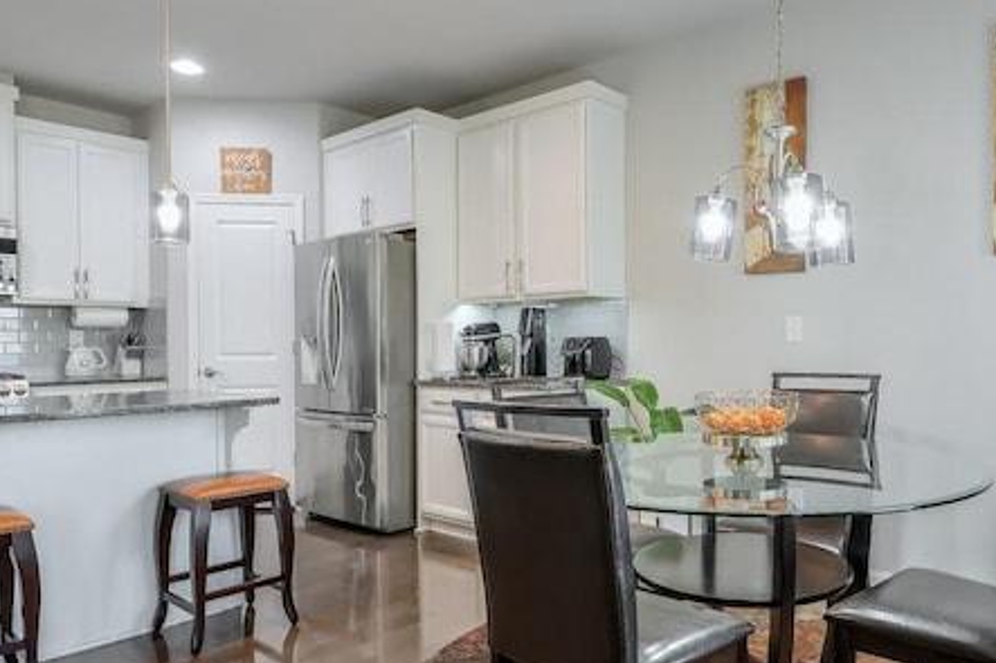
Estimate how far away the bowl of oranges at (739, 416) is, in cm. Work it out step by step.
Opposite edges: (696, 415), (795, 412)
True size ≈ 28.7 cm
Size in pixels = √((795 − 696)² + (415 − 412)²) = 99 px
Focal length ≈ 790 px
Depth = focal length × true size / size in pixels = 790 × 28.7 / 99 = 229.0 cm
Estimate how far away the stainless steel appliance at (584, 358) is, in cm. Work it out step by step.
Opposite edges: (562, 356), (613, 356)
True size ≈ 28.4 cm
Size in pixels = 613 − 562 = 51 px
Depth = focal length × true size / size in pixels = 790 × 28.4 / 51 = 439.9 cm
